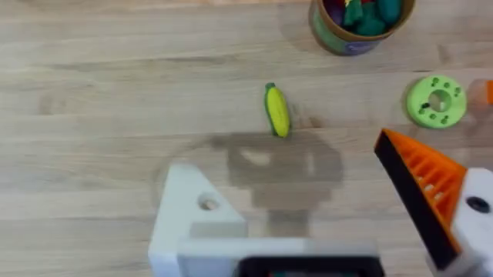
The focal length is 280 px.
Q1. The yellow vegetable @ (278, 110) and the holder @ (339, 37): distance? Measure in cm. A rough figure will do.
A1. 15cm

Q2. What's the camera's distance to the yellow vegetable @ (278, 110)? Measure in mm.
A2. 475mm

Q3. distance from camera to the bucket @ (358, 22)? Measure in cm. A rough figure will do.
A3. 45cm

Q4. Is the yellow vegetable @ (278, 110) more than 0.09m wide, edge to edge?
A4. nope

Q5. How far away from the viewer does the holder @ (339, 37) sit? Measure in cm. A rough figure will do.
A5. 45cm

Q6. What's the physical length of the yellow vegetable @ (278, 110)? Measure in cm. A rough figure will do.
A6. 10cm

